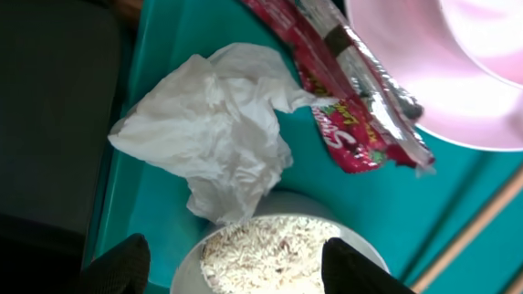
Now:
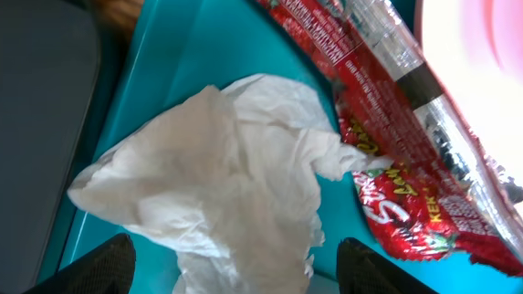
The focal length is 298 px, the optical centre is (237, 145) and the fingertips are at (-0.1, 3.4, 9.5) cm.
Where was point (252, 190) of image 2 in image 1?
[232, 125]
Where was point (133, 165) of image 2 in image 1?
[151, 113]
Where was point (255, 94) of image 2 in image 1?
[231, 58]
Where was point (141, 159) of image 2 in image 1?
[155, 108]
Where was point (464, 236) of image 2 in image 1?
[389, 148]
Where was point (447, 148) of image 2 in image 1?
[358, 82]
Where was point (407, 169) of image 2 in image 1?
[347, 103]
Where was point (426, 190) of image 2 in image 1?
[364, 118]
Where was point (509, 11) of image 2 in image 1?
out of view
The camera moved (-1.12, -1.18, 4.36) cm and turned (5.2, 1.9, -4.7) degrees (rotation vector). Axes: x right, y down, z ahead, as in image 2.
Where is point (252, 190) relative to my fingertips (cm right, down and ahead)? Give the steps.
Match in image 1: (232, 125)
Lens distortion: small
With the camera's turn undone = (232, 125) rotated by (-5.2, -1.9, 4.7) degrees = (223, 151)
Disparity in y = 151 - 190 = -39 px
Pixels from centre = 151 - 145 = 6 px
Depth = (focal length × move down - pixels from centre × move ahead) / disparity = (298 × (-1.18) - 6 × 4.36) / (-39) = (-351.64 - 26.16) / (-39) = -377.8 / (-39) = 9.7 cm
Right of the camera = (x - centre x) × depth / focal length = (252 - 237) × 9.7 / 298 = 0.5 cm
Down from the camera = (y - centre y) × depth / focal length = (190 - 145) × 9.7 / 298 = 1.5 cm
From the fingertips = (right, down, depth) - fingertips = (0.5, 1.5, 9.7) - (-0.1, 3.4, 9.5) = (0.6, -1.9, 0.2) cm
Would closing now pinch that exact spot? maybe
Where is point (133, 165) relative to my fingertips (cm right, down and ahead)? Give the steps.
Match in image 1: (151, 113)
Lens distortion: small
With the camera's turn undone = (151, 113) rotated by (-5.2, -1.9, 4.7) degrees = (143, 133)
Disparity in y = 133 - 165 = -32 px
Pixels from centre = 133 - 145 = -12 px
Depth = (focal length × move down - pixels from centre × move ahead) / disparity = (298 × (-1.18) - (-12) × 4.36) / (-32) = (-351.64 - (-52.32)) / (-32) = -299.32 / (-32) = 9.4 cm
Right of the camera = (x - centre x) × depth / focal length = (133 - 237) × 9.4 / 298 = -3.3 cm
Down from the camera = (y - centre y) × depth / focal length = (165 - 145) × 9.4 / 298 = 0.6 cm
From the fingertips = (right, down, depth) - fingertips = (-3.3, 0.6, 9.4) - (-0.1, 3.4, 9.5) = (-3.2, -2.8, -0.1) cm
Would closing now pinch that exact spot? no
